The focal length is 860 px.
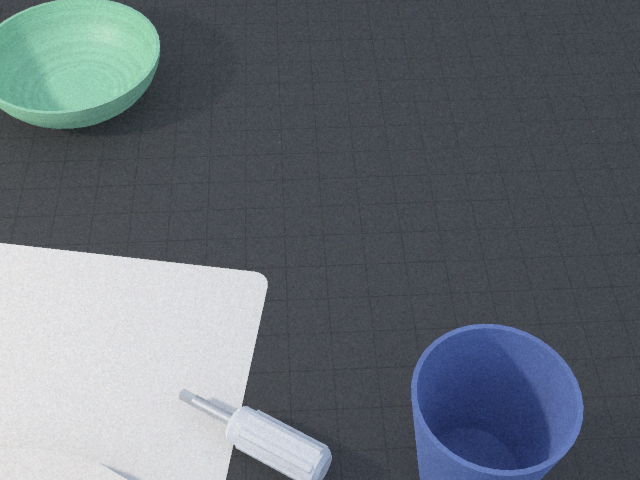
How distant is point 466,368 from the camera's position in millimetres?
506

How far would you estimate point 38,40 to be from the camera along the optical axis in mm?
767

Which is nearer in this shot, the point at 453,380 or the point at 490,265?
the point at 453,380

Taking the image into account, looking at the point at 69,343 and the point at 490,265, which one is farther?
the point at 490,265

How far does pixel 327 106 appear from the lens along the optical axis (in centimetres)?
74.6

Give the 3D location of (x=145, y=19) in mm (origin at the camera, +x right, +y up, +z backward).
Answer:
(-152, 192, -746)

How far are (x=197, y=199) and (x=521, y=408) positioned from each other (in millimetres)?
303

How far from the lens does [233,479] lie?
52.9 cm

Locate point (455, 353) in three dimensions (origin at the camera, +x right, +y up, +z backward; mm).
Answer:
(78, -65, -493)

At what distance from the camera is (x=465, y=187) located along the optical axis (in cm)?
68.6

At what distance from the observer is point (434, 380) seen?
49.6 cm

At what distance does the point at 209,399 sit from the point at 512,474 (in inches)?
8.54

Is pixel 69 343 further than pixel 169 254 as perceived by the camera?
No

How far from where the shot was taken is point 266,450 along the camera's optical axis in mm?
518

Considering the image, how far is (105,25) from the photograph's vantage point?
0.77 meters

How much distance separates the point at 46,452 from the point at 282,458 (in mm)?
145

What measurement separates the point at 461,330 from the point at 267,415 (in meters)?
0.14

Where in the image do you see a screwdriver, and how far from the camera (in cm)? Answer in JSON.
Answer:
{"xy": [268, 439], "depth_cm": 51.9}
